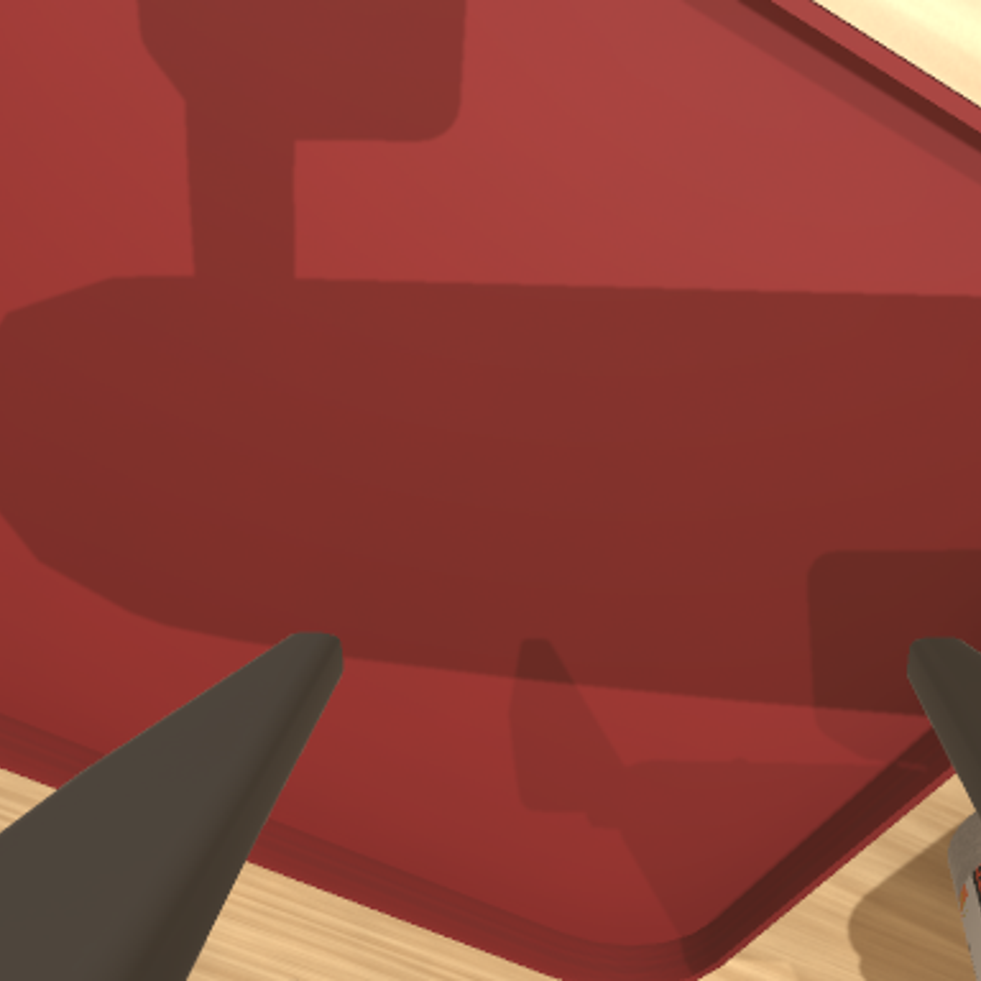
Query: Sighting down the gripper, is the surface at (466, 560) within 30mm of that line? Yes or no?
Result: no
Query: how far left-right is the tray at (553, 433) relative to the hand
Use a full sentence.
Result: Compared with the fingertips, the tray sits off to the side by 16mm left.
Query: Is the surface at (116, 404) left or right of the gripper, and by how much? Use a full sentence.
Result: Seen from the wrist camera, the surface at (116, 404) is offset from the fingertips by 115mm left.
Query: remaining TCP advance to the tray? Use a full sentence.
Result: The gripper's remaining advance to be level with the tray is 74mm.
